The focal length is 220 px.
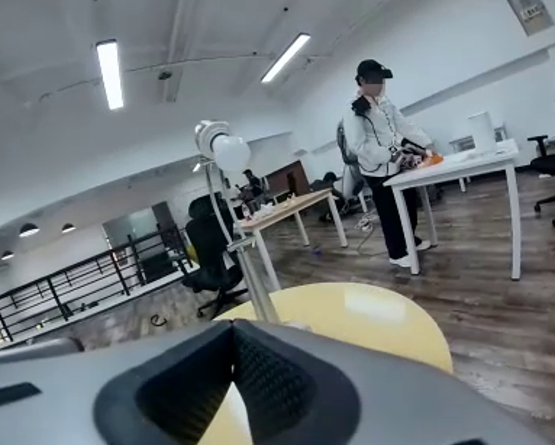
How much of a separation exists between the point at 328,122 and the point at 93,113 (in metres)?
4.768

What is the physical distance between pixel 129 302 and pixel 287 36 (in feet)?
17.986

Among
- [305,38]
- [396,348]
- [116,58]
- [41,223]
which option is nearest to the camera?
[396,348]

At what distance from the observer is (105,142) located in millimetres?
3055

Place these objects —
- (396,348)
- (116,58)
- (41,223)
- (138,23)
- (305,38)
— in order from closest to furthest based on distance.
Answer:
(396,348), (116,58), (138,23), (305,38), (41,223)

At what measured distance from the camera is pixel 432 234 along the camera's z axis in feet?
6.347

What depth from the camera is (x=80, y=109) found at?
264.6 cm

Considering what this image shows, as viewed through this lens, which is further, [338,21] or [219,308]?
[338,21]

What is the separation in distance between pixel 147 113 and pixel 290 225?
390.2cm

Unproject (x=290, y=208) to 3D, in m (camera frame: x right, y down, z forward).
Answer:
(0.136, -0.149, 2.275)

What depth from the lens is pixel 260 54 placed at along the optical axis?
343.9 centimetres

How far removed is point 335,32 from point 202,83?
2725 millimetres

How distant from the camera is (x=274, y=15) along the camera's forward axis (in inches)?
101.65

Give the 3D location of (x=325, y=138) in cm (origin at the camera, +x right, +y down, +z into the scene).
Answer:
(111.2, -186.8, 478.9)

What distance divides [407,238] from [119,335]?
10.300 feet

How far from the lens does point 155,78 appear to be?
298.4 cm

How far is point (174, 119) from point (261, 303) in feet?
14.879

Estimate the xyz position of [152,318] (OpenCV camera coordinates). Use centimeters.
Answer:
(-152.0, 123.8, 234.3)

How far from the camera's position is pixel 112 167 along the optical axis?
3.153 m

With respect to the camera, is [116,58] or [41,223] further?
[41,223]

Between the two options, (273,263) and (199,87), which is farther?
(199,87)

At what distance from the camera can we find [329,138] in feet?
15.398

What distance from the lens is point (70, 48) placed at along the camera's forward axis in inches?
60.21
